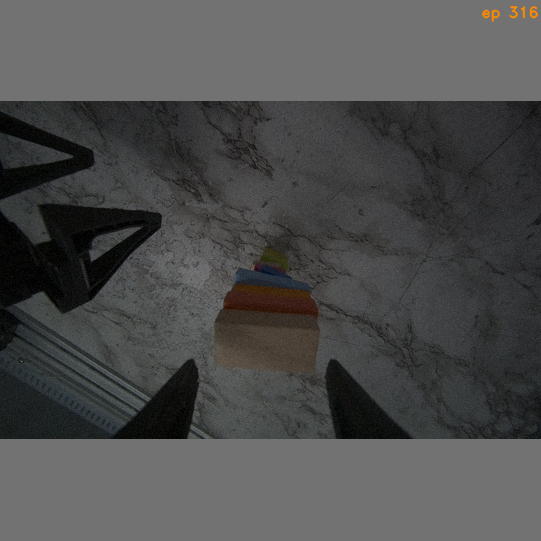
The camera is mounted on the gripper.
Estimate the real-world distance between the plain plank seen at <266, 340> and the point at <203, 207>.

About 184 mm apart.

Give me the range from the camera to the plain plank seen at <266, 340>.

Around 106 mm.

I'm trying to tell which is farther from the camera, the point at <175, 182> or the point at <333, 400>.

Farther: the point at <175, 182>

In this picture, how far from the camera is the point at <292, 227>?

It's roughly 236 mm from the lens.

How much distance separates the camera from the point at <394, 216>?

That's 225 mm.

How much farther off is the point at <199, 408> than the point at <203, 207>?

Around 92 mm deeper.

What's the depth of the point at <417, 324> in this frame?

I'd estimate 261 mm.

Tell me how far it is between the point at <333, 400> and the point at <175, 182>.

About 251 mm apart.

